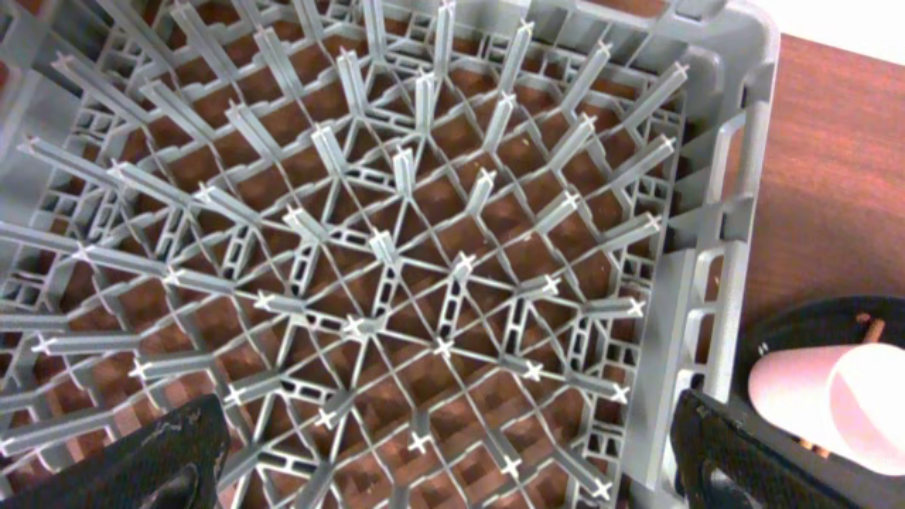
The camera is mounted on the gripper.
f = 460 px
Relative to my fingers, the pink cup is on my right.
The pink cup sits 27.9 cm from the camera.
